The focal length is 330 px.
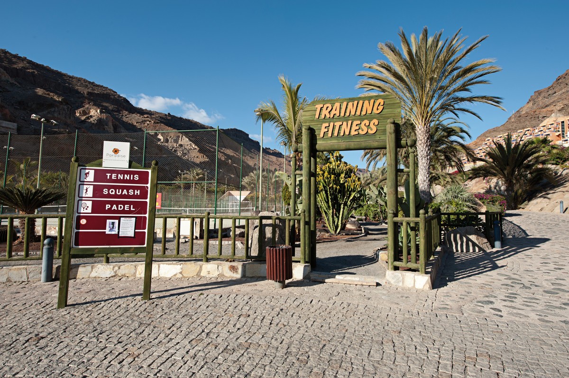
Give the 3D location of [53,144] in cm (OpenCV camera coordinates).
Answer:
(-2783, -534, 3978)

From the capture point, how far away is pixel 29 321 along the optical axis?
3938mm

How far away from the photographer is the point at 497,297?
496 centimetres

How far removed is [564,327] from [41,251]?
26.7 ft

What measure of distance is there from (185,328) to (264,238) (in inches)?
156

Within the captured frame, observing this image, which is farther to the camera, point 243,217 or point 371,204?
point 371,204

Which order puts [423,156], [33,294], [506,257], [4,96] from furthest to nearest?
[4,96], [423,156], [506,257], [33,294]

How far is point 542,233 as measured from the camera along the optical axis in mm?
13297

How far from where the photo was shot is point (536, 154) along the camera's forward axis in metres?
26.6

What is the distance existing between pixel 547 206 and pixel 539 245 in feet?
54.1

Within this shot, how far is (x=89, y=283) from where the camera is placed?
5762mm

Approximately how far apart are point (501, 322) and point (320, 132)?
14.5 feet

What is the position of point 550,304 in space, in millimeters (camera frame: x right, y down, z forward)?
(3730, 1620, 4637)

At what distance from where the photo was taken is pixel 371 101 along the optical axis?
648 centimetres

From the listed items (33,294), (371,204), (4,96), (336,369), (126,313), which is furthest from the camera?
(4,96)

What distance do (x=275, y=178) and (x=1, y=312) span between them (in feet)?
46.2

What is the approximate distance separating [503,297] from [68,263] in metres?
6.36

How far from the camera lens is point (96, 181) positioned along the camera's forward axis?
501cm

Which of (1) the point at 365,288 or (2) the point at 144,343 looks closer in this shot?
(2) the point at 144,343

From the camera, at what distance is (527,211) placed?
23.6 m

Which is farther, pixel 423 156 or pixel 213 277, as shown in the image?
pixel 423 156

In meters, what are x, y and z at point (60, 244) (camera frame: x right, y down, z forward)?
(-4.30, 1.07, 6.35)

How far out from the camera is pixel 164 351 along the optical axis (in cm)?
314
